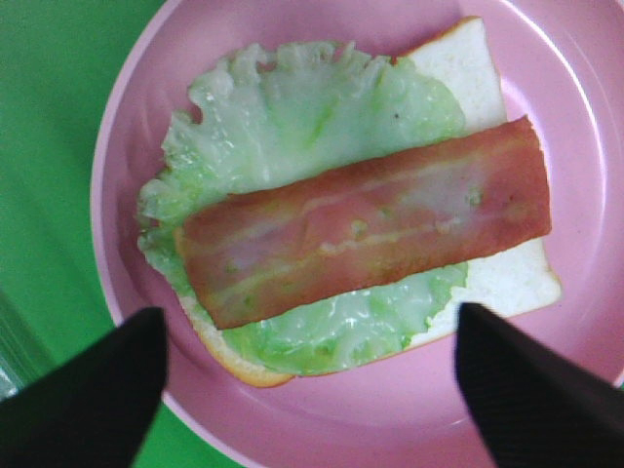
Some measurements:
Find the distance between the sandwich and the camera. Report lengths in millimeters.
161 millimeters.

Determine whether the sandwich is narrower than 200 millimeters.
Yes.

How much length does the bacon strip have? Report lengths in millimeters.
126 millimeters.

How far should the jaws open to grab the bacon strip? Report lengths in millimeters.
42 millimeters.

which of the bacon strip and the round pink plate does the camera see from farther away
The round pink plate.

